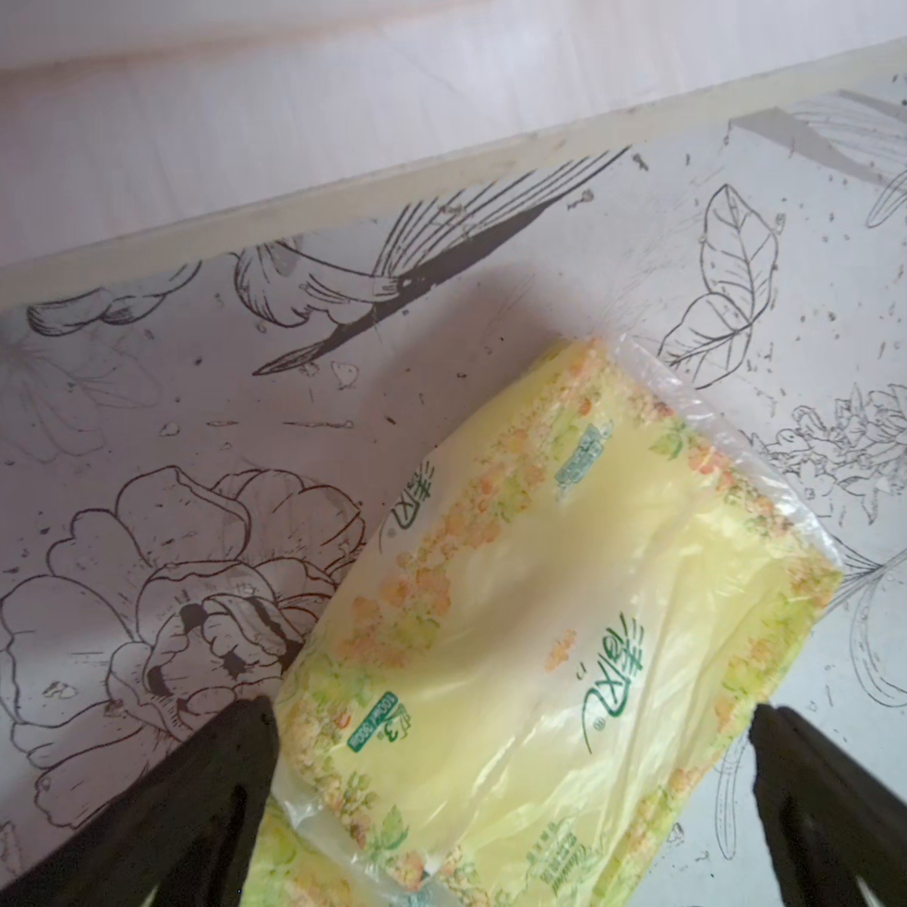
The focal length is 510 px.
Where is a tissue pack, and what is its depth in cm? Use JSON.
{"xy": [560, 612], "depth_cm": 12.2}
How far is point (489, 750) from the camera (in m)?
0.120
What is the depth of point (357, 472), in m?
0.146
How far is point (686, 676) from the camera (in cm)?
12.9
